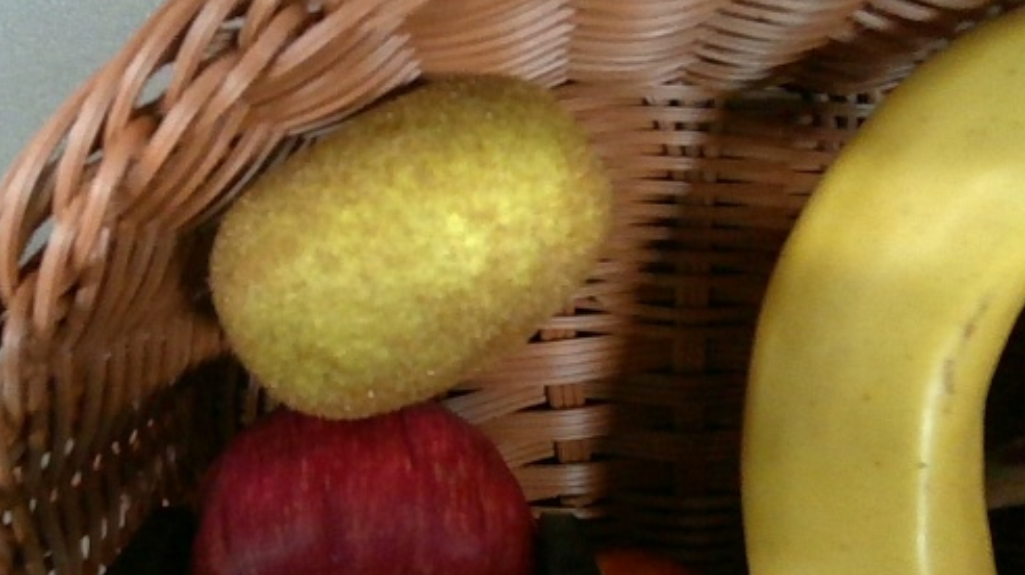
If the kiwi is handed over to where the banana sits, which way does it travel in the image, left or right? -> right
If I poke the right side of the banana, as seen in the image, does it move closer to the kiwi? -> yes
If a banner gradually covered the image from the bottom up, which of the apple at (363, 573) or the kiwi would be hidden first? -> the apple
